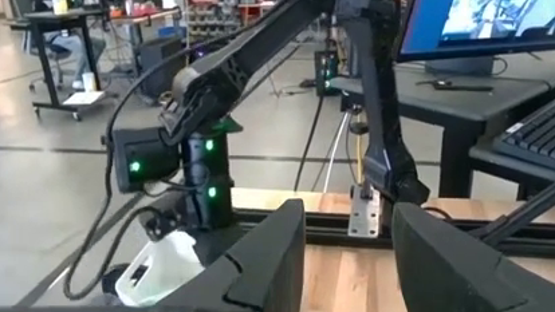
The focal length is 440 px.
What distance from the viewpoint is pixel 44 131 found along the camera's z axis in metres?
3.79

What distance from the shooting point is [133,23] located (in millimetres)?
4478

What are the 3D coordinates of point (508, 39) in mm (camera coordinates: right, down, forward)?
(562, -283, 1004)

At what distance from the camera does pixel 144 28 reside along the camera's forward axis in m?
4.87

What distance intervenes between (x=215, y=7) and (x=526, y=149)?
5.09 meters

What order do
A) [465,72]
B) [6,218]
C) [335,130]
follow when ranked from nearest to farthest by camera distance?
[465,72], [6,218], [335,130]

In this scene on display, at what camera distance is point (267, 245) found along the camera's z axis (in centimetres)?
8.1

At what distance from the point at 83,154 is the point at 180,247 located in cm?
295.1

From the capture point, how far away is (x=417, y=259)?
0.283 ft

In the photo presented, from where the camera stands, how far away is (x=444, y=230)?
0.280 ft

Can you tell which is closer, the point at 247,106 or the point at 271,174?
the point at 271,174

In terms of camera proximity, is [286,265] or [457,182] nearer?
[286,265]

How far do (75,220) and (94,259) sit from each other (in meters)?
0.46

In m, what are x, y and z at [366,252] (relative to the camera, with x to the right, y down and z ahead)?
(0.145, 0.156, 0.699)

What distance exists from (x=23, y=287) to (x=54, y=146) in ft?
5.63

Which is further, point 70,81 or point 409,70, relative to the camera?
point 70,81

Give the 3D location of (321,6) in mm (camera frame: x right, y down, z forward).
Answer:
(55, -189, 537)

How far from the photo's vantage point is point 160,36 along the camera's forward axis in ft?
15.38

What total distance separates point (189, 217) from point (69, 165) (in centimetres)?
294.2

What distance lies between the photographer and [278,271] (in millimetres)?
71

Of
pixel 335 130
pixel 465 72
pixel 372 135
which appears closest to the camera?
pixel 372 135

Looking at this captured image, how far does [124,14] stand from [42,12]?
106.9 centimetres

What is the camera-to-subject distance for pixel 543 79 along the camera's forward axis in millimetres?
1077
